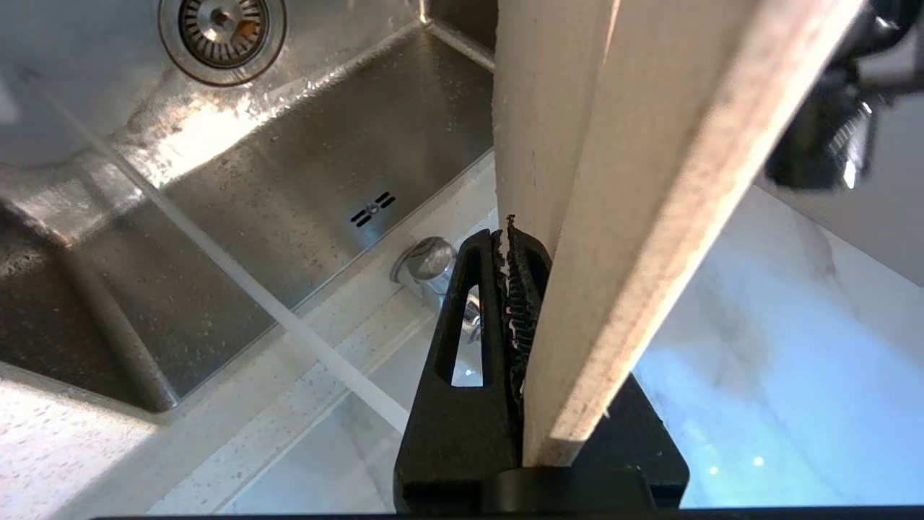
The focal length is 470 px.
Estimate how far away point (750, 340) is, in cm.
54.4
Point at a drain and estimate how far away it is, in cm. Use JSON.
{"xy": [222, 35], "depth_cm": 43.0}
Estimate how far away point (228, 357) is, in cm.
40.4
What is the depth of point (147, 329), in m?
0.407
